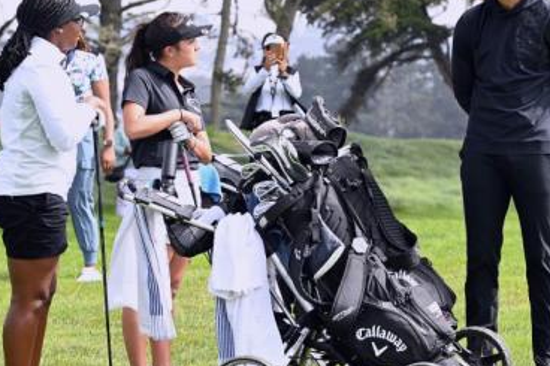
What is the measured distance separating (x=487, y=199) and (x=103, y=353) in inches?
97.4

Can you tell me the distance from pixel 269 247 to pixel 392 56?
45.6 m

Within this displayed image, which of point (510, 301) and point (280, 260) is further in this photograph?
point (510, 301)

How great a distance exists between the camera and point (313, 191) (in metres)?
7.77

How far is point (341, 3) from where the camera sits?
4749 cm

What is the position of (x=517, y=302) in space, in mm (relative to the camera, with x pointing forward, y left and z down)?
(12733, -1635, 805)

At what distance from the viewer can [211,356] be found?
33.9ft

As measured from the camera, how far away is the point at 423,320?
773cm

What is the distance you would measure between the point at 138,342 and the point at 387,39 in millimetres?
43330

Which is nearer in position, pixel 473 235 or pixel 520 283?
pixel 473 235

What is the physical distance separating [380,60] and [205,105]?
16512mm

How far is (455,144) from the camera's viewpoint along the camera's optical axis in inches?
1546

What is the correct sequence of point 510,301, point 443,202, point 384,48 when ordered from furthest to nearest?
1. point 384,48
2. point 443,202
3. point 510,301

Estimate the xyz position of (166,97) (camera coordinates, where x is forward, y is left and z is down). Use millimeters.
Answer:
(8724, 498, -391)

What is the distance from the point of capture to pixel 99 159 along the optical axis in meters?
9.99

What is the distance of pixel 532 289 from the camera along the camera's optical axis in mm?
9248

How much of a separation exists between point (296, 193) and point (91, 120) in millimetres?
893

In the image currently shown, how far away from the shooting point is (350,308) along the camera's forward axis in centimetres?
762

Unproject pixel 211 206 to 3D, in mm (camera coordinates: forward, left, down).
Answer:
(8718, 292, 110)

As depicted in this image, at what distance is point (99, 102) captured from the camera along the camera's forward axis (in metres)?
9.48

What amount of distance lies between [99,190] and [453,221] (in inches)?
552

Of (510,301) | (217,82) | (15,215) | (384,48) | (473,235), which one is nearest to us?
(15,215)

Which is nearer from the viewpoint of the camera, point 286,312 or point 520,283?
point 286,312
